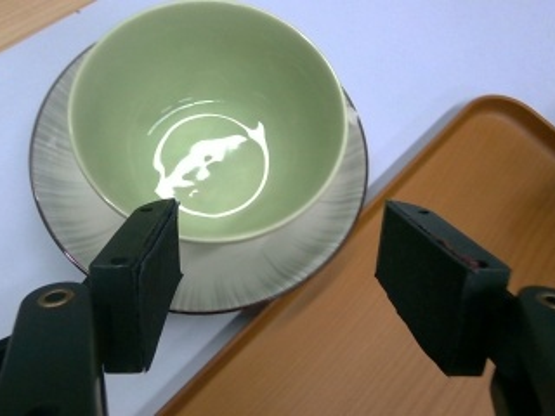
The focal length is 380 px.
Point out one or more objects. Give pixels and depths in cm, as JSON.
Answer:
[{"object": "bowl", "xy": [210, 111], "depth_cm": 26.7}]

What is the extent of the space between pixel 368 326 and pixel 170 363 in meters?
0.125

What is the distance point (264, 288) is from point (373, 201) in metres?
0.105

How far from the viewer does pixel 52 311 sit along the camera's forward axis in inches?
2.37

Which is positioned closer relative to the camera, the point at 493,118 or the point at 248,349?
the point at 248,349

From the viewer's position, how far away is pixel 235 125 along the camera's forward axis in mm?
269

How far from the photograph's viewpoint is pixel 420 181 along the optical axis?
11.45 inches

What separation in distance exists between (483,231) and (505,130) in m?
0.094

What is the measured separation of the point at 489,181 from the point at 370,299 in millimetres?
134

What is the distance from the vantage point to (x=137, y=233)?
0.262 feet

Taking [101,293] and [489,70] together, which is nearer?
[101,293]

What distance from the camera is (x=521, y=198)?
0.976 ft

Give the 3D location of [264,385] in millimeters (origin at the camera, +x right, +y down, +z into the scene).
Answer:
(-8, 105, 223)

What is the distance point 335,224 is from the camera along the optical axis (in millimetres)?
250

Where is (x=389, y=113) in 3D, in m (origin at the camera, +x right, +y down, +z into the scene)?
(0.090, -0.077, 0.316)

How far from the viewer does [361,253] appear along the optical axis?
0.266 meters

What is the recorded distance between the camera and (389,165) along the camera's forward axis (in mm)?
295

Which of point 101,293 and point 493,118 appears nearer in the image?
point 101,293
